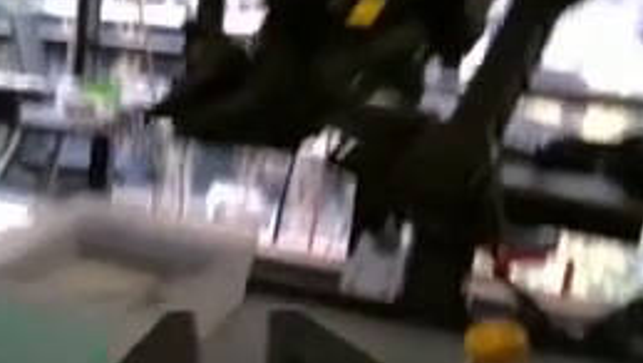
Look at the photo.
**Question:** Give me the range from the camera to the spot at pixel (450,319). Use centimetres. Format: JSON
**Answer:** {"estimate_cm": 74.6}

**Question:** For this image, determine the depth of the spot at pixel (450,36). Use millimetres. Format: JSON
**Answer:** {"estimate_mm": 576}

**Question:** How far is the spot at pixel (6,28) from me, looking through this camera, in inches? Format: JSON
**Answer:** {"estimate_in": 130.4}

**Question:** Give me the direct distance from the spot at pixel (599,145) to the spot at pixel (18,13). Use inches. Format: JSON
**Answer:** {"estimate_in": 94.1}

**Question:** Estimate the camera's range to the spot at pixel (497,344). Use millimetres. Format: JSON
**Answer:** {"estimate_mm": 687}

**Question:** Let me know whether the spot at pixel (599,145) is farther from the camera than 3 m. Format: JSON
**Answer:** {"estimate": false}

